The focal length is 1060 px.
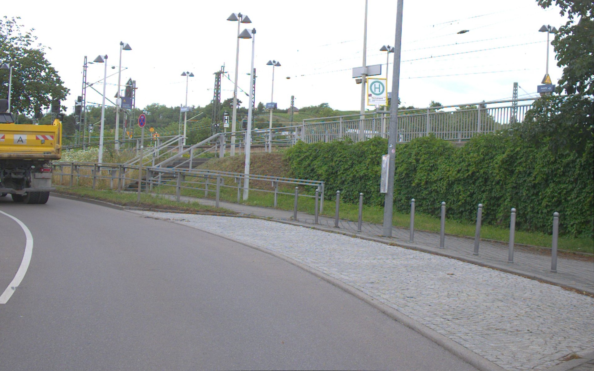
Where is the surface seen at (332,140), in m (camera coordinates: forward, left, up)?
(39.07, -1.39, 1.51)

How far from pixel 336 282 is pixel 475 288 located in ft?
6.00

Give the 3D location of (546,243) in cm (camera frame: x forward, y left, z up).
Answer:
(2654, -629, -154)

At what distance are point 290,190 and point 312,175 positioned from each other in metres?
1.21

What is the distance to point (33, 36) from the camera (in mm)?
61951

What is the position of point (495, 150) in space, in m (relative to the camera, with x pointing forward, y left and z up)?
(31.22, -5.89, 0.93)

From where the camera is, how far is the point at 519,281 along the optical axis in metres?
14.8

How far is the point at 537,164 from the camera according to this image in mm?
29914

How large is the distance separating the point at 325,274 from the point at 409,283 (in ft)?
4.77

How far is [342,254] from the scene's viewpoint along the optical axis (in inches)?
708

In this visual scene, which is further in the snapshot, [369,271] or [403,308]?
[369,271]

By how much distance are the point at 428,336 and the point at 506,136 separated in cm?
2253

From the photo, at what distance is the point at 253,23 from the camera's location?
45.8 metres

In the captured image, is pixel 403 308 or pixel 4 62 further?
pixel 4 62

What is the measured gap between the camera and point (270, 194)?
37815 mm

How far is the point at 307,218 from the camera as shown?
29080mm

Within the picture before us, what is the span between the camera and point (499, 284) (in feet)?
46.2

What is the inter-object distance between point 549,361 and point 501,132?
23.8m

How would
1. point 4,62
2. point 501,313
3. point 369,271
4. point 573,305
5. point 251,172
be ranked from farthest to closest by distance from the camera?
point 4,62, point 251,172, point 369,271, point 573,305, point 501,313

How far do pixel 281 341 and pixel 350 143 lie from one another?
93.3 feet

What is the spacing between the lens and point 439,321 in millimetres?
10517

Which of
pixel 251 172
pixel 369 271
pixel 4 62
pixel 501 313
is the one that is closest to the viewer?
pixel 501 313

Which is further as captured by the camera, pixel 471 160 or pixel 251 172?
pixel 251 172
